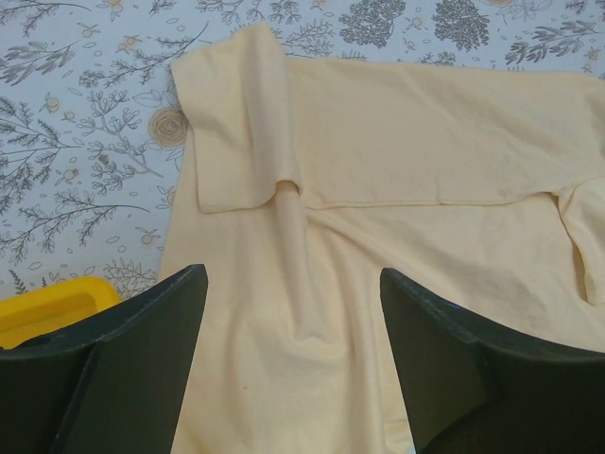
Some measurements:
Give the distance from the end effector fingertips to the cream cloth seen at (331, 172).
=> 8.0 inches
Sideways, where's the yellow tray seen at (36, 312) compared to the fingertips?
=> 7.4 inches to the left
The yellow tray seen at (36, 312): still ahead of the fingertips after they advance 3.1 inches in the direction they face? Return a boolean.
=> False
